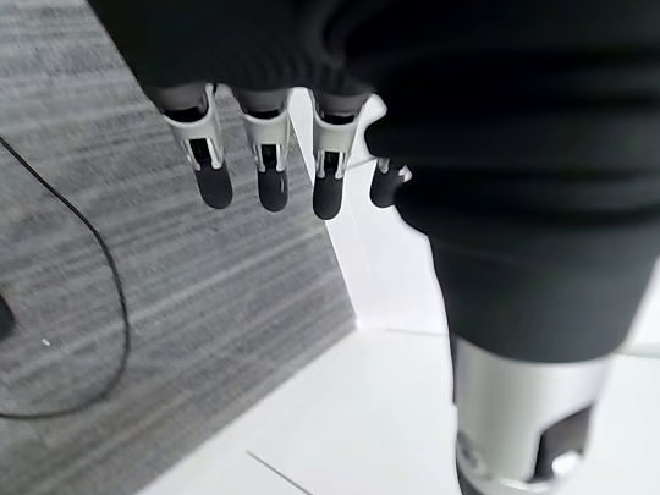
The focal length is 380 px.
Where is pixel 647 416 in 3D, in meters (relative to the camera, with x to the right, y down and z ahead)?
(0.367, 0.196, 0.426)

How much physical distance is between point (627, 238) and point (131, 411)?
28.04 inches

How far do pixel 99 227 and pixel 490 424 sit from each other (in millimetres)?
675

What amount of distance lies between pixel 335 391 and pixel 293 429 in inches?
4.37

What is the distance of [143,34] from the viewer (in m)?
0.076

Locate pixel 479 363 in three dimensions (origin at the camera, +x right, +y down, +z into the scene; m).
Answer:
(0.025, 0.020, 0.063)

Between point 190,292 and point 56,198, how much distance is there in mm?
243

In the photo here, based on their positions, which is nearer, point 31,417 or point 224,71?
point 224,71

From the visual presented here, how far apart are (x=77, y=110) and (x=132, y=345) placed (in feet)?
1.241

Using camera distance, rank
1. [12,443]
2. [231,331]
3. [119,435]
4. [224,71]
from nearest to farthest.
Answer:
[224,71] → [12,443] → [119,435] → [231,331]

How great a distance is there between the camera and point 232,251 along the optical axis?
0.750 meters

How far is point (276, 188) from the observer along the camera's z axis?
18.1 centimetres

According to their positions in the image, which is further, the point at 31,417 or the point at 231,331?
the point at 231,331

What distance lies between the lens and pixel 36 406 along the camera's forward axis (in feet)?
1.707

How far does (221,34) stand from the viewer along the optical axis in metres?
0.072

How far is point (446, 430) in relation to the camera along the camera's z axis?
51.0 cm

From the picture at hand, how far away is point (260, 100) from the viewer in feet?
0.399

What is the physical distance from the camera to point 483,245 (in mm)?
54

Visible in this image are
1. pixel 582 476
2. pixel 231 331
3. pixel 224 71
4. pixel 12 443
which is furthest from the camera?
pixel 231 331

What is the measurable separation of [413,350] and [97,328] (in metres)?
0.567

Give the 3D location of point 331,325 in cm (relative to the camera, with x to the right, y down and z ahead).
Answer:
(-0.1, 18.7, 89.0)

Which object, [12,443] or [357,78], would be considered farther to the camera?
[12,443]

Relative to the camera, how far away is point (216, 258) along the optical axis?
727 mm
